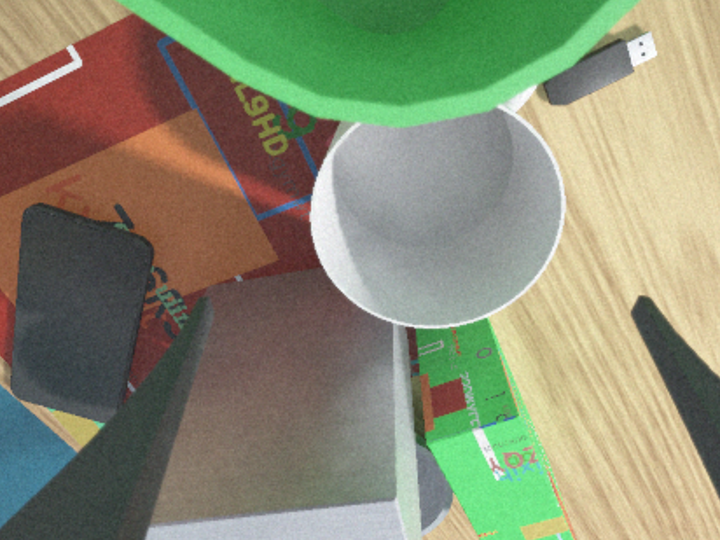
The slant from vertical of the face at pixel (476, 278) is 0 deg.
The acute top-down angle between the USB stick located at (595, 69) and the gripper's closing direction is 27 deg.
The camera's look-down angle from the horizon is 62 deg.
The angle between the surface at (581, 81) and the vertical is 90 deg.
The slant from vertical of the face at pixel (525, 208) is 0 deg.
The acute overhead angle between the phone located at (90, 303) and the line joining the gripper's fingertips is 69 deg.
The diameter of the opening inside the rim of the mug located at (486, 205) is 10 centimeters.
